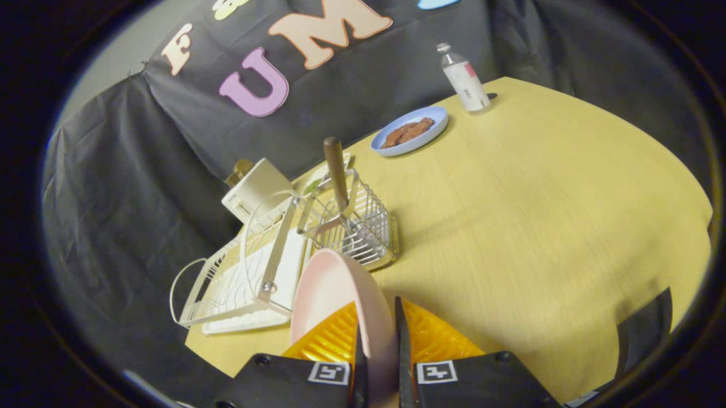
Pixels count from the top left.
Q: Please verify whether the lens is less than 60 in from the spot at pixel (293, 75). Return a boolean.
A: true
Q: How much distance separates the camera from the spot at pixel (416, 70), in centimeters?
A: 63 cm
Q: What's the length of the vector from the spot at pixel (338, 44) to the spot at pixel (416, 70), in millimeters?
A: 295 mm
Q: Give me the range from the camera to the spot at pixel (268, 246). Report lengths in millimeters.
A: 491 mm
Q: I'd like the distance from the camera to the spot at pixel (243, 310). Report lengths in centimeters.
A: 25 cm
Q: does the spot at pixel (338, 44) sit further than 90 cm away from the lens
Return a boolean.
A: false
